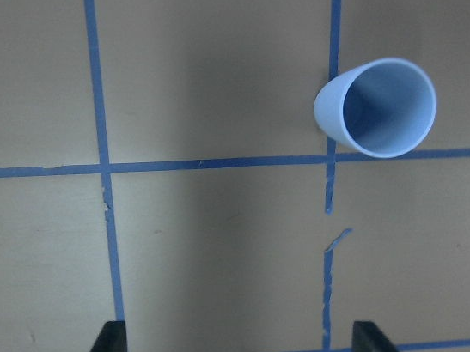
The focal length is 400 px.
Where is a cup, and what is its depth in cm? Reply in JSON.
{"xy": [376, 109], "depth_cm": 39.0}
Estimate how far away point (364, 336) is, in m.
0.135
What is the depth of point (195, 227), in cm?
43.8
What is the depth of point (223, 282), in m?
0.454
